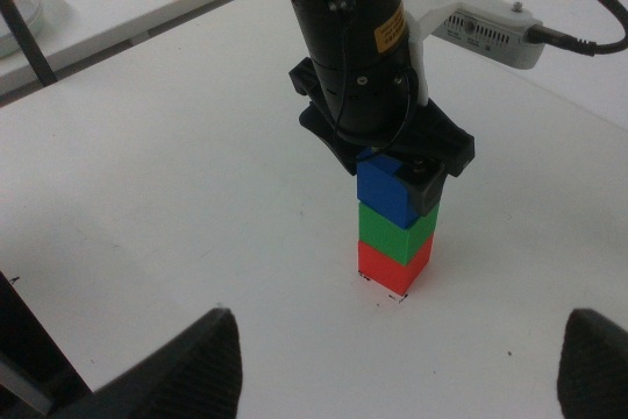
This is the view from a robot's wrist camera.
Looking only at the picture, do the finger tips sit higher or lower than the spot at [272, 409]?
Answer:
higher
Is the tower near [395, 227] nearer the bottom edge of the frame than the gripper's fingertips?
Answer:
no
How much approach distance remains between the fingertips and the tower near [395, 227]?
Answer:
28.5cm
